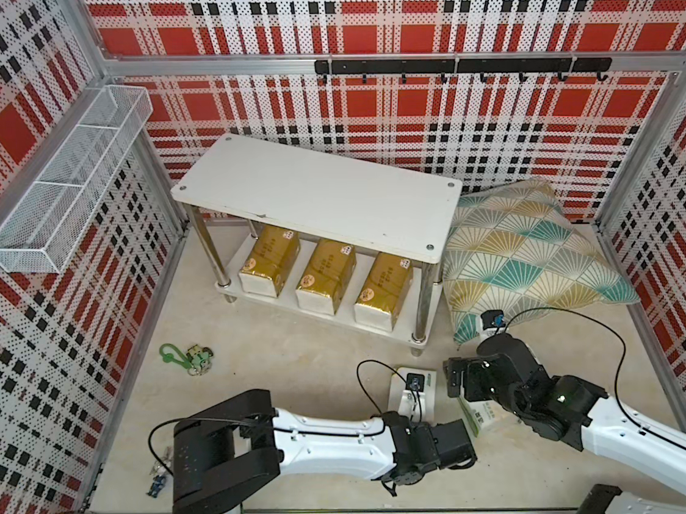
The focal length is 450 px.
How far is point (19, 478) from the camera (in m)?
0.711
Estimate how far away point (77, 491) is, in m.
0.847
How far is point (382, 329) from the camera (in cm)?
93.9
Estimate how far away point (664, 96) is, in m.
0.977
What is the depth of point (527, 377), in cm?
60.9
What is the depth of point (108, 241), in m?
0.960
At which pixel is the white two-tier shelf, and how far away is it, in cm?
(357, 245), 74.1 cm
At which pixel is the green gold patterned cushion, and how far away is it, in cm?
(514, 249), 95.3 cm
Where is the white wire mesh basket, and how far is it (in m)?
(40, 236), 0.694 m
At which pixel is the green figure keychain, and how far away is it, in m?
(197, 360), 0.954 m
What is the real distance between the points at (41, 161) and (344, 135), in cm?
60.6
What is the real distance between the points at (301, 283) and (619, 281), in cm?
68.0
